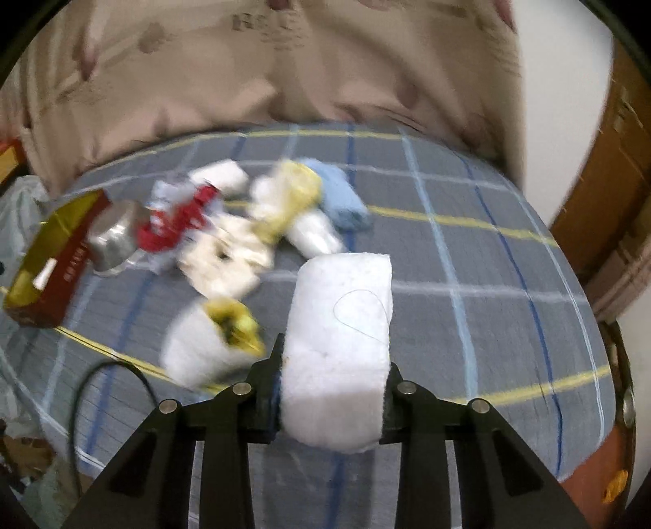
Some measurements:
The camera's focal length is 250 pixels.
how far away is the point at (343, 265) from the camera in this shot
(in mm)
~104 mm

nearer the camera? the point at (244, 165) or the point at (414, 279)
the point at (414, 279)

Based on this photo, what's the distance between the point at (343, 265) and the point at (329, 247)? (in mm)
~114 mm

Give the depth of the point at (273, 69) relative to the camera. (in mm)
~354 mm

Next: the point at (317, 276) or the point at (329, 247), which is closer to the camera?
the point at (317, 276)

